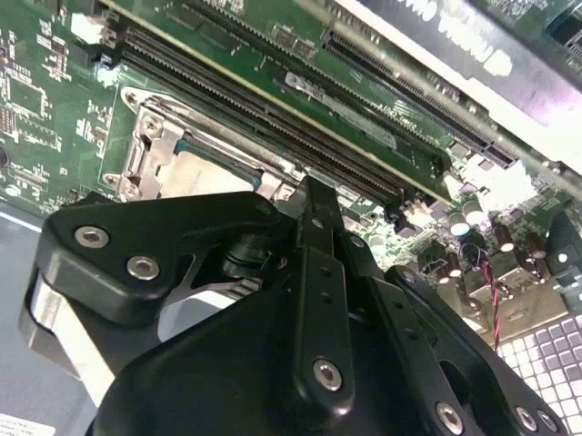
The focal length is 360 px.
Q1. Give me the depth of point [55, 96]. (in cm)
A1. around 16.4 centimeters

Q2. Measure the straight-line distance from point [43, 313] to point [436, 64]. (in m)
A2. around 0.091 meters

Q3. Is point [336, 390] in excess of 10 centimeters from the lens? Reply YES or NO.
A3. NO

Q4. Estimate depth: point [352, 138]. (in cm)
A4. around 12.3 centimeters

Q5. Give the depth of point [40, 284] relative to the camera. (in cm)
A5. around 7.1 centimeters

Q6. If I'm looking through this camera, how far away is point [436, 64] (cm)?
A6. around 6.4 centimeters

